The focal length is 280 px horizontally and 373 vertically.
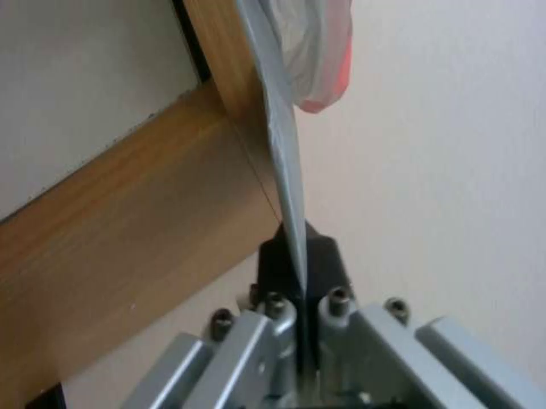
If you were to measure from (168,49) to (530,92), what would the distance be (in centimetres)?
54.2

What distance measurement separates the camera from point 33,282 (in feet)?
0.369

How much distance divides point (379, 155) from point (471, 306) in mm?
207

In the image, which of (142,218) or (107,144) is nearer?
(107,144)

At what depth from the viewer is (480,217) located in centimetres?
40.0

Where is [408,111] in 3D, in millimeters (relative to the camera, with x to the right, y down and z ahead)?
(211, -110, 427)

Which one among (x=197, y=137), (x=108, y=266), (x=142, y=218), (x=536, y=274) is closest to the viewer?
(x=197, y=137)

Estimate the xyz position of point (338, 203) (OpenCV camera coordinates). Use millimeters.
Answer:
(100, -2, 419)

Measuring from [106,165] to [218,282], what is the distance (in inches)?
13.27

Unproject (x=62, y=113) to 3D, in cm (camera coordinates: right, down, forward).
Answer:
(-7.4, -2.4, 9.6)

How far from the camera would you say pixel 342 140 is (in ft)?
1.409

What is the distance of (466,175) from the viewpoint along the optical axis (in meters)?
0.409

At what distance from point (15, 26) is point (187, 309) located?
1.199 feet

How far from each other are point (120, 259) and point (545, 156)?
21.73 inches

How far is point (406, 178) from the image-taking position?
41.5 centimetres

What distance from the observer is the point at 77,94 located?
0.096 metres

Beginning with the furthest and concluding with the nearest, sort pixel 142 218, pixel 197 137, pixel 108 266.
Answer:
pixel 108 266 > pixel 142 218 > pixel 197 137

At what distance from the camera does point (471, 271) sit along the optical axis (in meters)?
0.393

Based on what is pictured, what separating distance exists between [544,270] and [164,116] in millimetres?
518

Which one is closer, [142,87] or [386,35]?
[142,87]

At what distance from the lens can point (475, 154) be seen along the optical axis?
0.411 meters

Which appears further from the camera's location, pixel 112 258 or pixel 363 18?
pixel 363 18

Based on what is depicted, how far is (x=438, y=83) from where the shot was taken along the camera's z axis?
1.404ft
